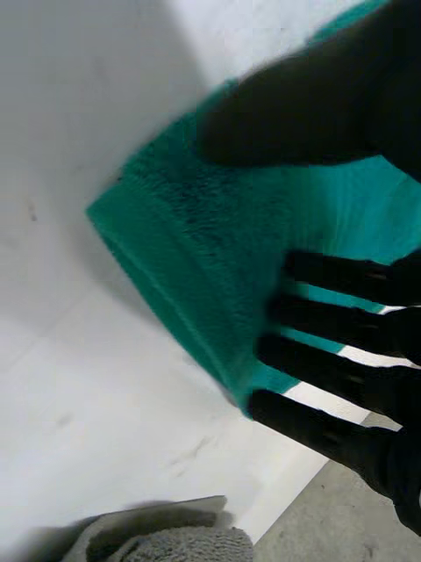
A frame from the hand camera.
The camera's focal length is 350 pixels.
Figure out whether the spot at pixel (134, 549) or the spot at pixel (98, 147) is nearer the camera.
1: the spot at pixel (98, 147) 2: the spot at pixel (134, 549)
1
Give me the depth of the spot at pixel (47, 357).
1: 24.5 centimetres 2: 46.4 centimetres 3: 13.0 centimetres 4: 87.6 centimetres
3
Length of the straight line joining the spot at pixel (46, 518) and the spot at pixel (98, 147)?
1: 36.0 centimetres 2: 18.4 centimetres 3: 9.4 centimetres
2
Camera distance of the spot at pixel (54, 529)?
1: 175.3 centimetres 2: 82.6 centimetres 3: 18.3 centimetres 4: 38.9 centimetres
3
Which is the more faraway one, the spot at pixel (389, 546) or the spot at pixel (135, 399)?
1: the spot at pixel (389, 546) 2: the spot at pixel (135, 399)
1
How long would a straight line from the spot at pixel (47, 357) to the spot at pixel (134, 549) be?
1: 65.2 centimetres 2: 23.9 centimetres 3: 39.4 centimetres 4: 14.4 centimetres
4
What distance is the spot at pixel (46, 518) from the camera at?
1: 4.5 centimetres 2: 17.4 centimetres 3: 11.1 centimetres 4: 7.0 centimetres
2
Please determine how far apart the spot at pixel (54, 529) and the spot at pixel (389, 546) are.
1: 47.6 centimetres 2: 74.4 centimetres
1
